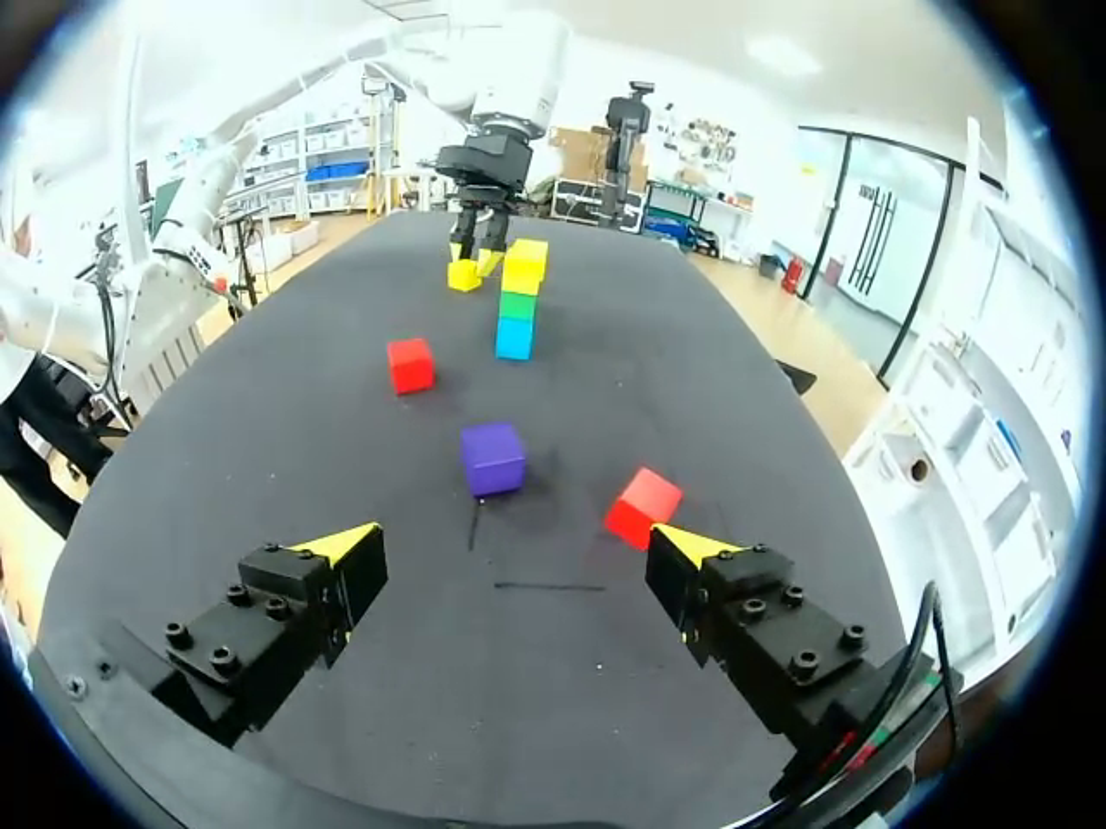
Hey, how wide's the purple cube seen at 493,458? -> about 3.3 centimeters
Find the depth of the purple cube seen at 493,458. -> about 19.6 centimeters
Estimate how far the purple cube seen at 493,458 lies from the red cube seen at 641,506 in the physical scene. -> about 8.3 centimeters
